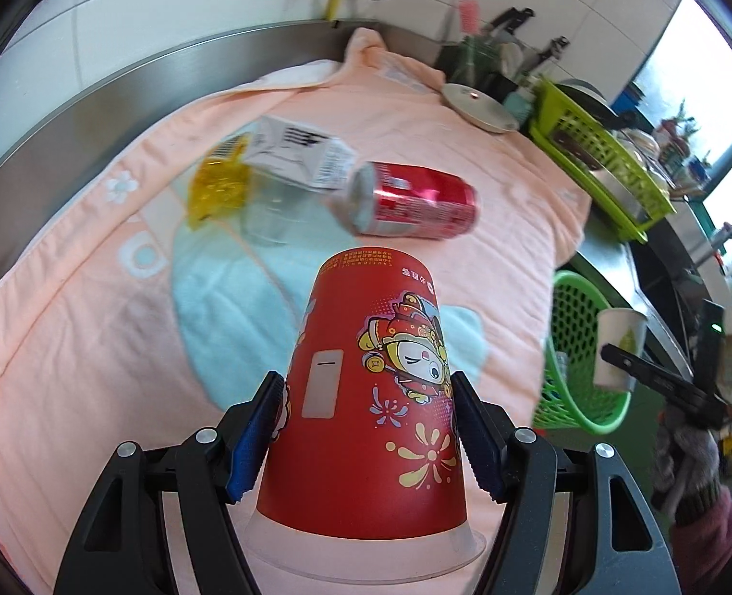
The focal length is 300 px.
the spot at pixel (x=482, y=153) depth estimate:
0.43 meters
sensor-to-spot at pixel (x=234, y=417) distance:
0.08 meters
camera range to the spot at pixel (x=431, y=87):
0.52 meters
the spot at pixel (x=220, y=162) distance to camera:
0.20 meters
less depth (the spot at pixel (x=321, y=230) vs the spot at pixel (x=302, y=470)):
The spot at pixel (x=302, y=470)
d(the spot at pixel (x=392, y=242), the spot at pixel (x=482, y=153)):
0.30 meters
